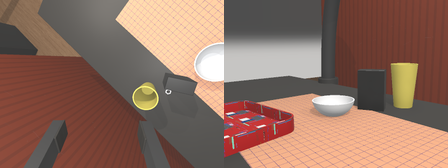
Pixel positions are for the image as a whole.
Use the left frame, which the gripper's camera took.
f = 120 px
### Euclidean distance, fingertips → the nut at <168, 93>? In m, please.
Around 0.313 m

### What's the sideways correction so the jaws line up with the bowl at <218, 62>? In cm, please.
Right: 30.6 cm

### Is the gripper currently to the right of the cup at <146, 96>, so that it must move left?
No

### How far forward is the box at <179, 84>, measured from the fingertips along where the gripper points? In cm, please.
Around 15.3 cm

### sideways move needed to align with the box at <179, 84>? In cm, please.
Right: 17.6 cm

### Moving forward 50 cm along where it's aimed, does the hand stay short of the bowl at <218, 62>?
No

